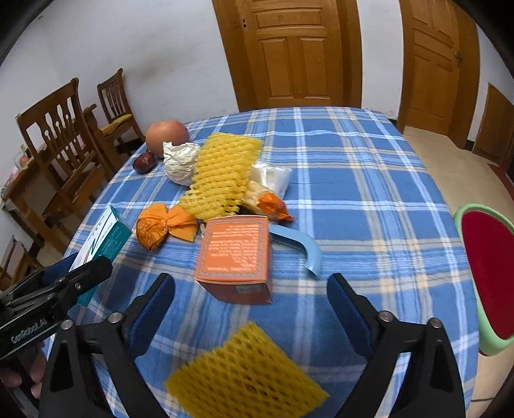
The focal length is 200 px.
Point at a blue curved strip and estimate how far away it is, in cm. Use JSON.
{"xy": [311, 249], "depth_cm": 14.0}
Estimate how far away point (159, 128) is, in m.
0.273
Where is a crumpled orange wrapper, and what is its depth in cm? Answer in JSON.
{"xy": [160, 228], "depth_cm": 18.6}
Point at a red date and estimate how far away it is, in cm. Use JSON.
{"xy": [144, 162], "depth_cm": 28.1}
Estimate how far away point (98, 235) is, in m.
0.129
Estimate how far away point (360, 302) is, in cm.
7.6
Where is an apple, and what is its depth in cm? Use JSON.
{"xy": [165, 135], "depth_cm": 27.4}
